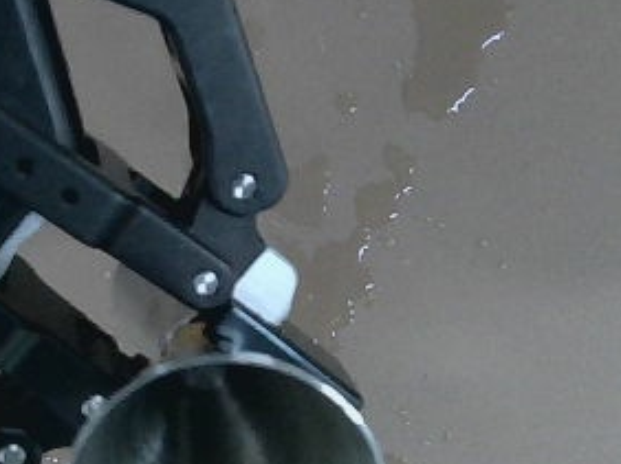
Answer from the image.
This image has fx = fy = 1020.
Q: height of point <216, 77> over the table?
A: approx. 18.6 centimetres
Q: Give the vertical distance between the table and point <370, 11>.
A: approx. 0.0 centimetres
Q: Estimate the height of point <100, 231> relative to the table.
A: approx. 18.5 centimetres
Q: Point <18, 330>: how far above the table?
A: approx. 18.3 centimetres
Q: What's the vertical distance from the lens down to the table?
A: approx. 35.6 centimetres
